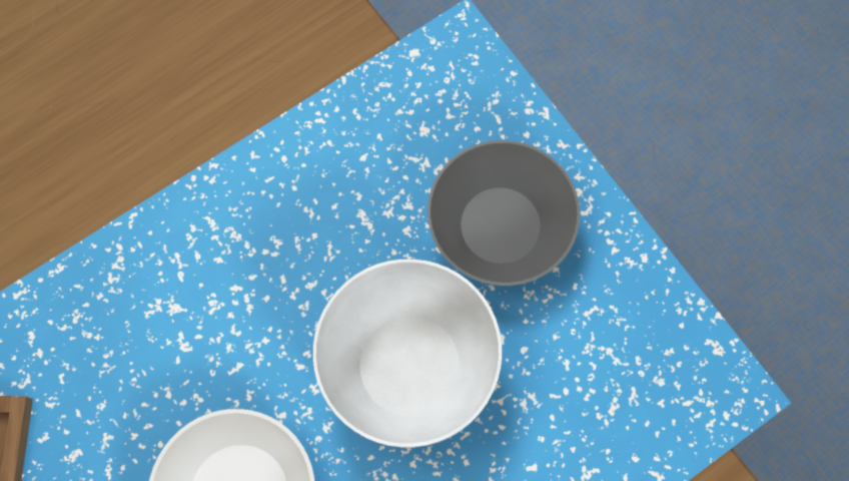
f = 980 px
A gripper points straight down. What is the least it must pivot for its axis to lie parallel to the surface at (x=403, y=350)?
90 degrees

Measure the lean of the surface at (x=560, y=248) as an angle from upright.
33 degrees

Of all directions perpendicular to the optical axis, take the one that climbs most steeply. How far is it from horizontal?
16 degrees

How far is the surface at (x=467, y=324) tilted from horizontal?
57 degrees

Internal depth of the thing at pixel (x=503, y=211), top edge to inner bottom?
1.0in

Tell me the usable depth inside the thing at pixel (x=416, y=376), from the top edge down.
1.9in

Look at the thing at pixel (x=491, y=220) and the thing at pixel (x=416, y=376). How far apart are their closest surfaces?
0.3in

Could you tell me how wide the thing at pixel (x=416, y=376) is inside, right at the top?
3.7in

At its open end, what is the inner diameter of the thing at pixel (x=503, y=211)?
3.2in

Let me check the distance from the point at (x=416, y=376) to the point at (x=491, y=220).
3.9in

